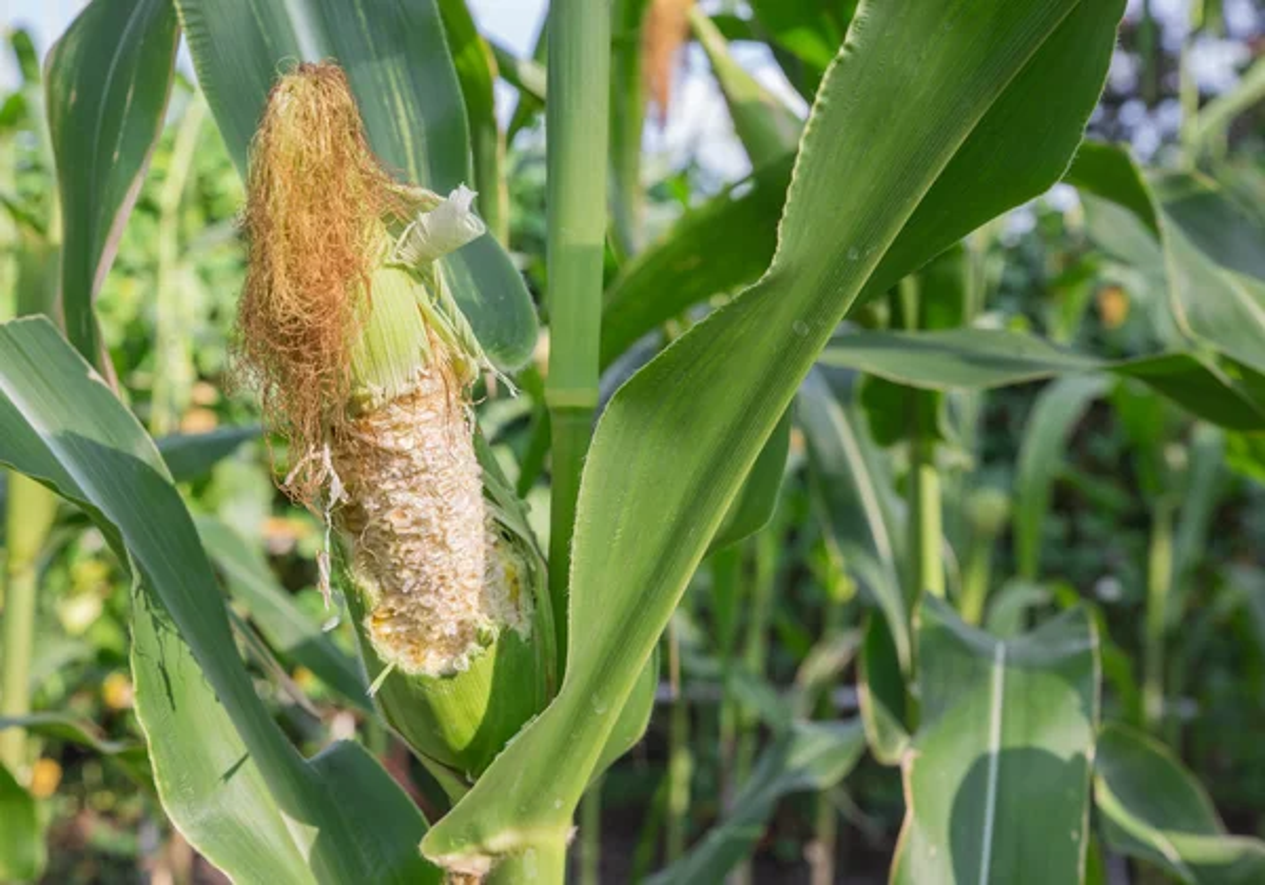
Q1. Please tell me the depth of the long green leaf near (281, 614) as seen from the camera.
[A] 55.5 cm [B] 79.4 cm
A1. [B]

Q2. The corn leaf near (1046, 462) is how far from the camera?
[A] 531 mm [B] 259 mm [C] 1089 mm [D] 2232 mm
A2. [C]

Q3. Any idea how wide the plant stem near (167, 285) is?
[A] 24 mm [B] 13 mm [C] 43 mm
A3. [A]

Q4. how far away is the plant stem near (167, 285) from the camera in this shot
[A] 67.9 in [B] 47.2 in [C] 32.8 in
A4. [B]

